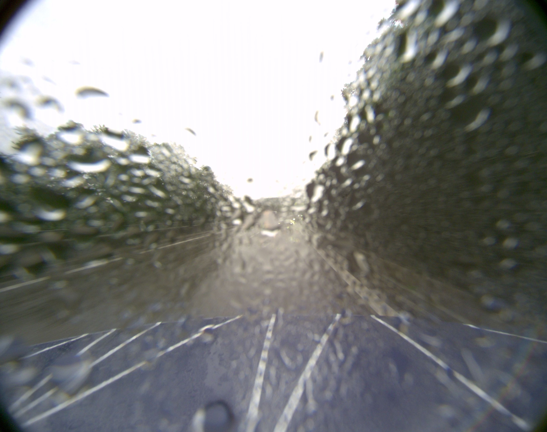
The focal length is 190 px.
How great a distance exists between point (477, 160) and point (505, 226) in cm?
136

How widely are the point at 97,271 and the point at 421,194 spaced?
999 centimetres

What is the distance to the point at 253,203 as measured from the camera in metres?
69.5

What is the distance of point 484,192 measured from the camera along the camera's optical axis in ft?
10.8

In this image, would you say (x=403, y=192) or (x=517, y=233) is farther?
(x=403, y=192)

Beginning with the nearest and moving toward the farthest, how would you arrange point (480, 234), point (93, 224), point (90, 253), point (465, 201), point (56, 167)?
point (480, 234) → point (465, 201) → point (90, 253) → point (93, 224) → point (56, 167)

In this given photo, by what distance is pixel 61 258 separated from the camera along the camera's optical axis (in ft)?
22.8

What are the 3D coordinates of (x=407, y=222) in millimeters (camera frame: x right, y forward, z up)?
(3529, 5102, -127)

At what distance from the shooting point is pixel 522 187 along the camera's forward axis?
9.02ft

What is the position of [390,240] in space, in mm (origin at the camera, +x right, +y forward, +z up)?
(3338, 5522, -635)

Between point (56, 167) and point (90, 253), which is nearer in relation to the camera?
point (90, 253)

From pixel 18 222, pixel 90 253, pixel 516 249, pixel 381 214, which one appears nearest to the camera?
pixel 516 249

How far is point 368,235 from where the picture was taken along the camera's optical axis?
22.8ft

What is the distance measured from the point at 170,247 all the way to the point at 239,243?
3941mm

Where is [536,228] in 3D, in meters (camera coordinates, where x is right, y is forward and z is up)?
(3.43, 2.52, -0.14)

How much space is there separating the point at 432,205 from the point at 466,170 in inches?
37.2

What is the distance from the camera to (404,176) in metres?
5.62

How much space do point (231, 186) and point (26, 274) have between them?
3421 centimetres

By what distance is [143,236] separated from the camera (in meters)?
11.2

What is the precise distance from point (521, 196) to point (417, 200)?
210 centimetres

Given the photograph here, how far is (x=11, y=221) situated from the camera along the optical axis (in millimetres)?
9990

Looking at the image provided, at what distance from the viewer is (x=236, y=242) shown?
12.5 m

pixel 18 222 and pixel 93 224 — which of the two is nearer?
pixel 18 222
